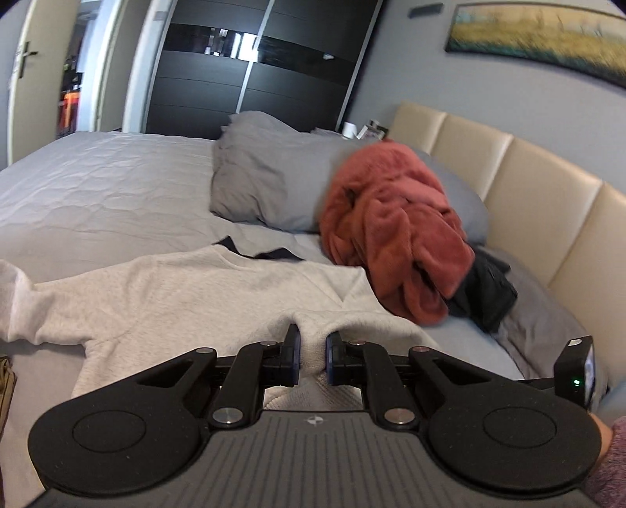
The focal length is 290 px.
> Depth reading at the headboard at pixel (509, 187)? Reply in plain English.
The photo places the headboard at pixel (509, 187) at a depth of 98.5 centimetres.
> Along the viewing direction, how far away is the spot at pixel (360, 22)? Reply in plain English.
Measured from the camera, the spot at pixel (360, 22) is 196.4 centimetres away.
> What depth does the camera see the grey pillow at pixel (266, 183) at? Reply in plain English.
Relative to the camera, the grey pillow at pixel (266, 183) sits at a depth of 77.5 centimetres.
> What distance is the bed at pixel (98, 187) from the camera at? Reply in plain English.
The bed at pixel (98, 187) is at a depth of 65.0 centimetres.
> Where along the depth axis is the spot at pixel (86, 105), counting from the camera? Reply in plain English.
The photo places the spot at pixel (86, 105) at a depth of 227.2 centimetres.
> How far away from the viewer does the spot at pixel (254, 117) sit? Reply in plain English.
The depth of the spot at pixel (254, 117) is 118.4 centimetres.
> dist the spot at pixel (401, 414) to the bed at pixel (98, 187)? Reply in plain English.
Taking depth into account, the spot at pixel (401, 414) and the bed at pixel (98, 187) are 90.6 centimetres apart.
